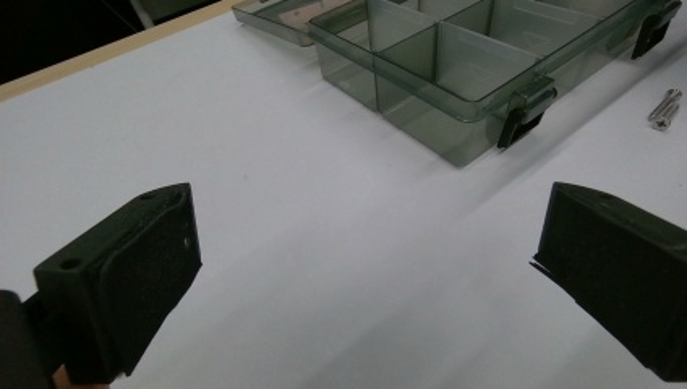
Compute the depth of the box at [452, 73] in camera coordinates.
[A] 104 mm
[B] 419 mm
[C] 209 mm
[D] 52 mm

[C]

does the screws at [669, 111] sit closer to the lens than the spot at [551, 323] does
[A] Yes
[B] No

[B]

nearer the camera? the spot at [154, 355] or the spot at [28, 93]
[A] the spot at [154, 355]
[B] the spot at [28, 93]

[A]

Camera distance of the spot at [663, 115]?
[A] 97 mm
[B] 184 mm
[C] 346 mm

[B]

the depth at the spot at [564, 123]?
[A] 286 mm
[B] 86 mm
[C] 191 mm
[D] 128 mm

[C]

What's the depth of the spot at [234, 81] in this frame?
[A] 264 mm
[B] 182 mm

[A]

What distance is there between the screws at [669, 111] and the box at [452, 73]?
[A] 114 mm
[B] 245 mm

[A]

